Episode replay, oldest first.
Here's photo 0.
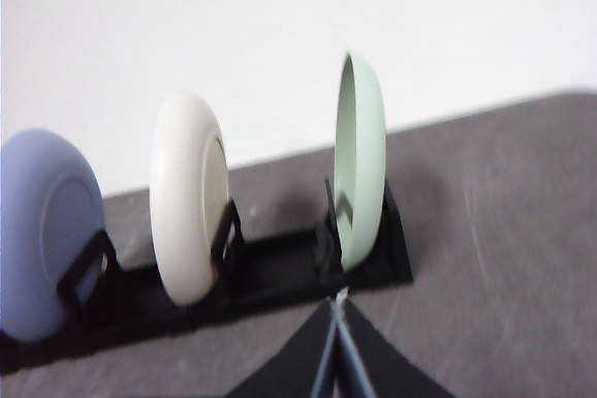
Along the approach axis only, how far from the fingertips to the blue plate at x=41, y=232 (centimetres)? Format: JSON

{"answer_cm": 24.7}

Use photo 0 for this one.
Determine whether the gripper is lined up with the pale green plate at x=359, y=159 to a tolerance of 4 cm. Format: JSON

{"answer": true}

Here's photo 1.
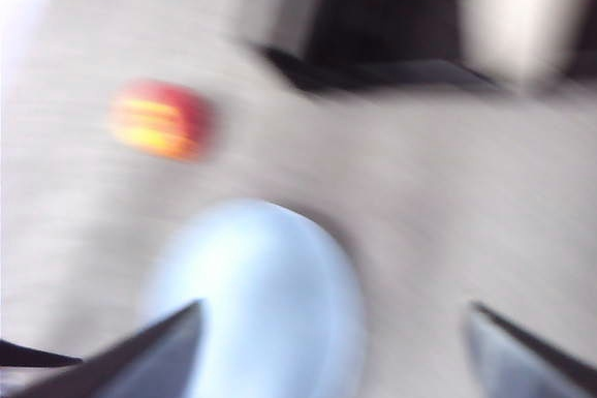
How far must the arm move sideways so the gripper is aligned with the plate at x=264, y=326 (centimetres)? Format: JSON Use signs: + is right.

{"right_cm": -6.1}

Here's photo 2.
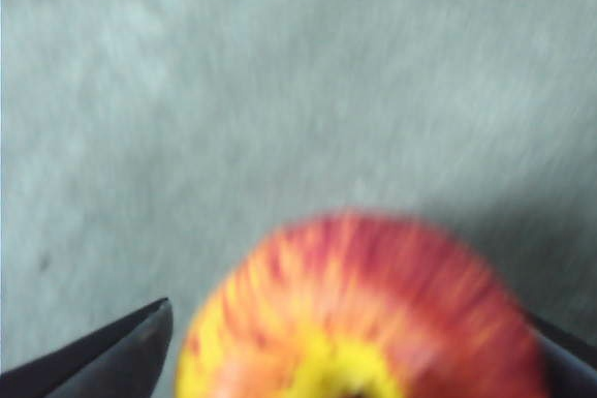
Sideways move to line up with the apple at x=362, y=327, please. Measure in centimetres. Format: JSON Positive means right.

{"right_cm": 0.4}

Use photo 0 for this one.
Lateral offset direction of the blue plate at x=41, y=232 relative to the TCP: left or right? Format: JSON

{"answer": "left"}

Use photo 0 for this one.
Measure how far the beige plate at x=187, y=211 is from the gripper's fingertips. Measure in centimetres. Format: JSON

{"answer_cm": 24.9}

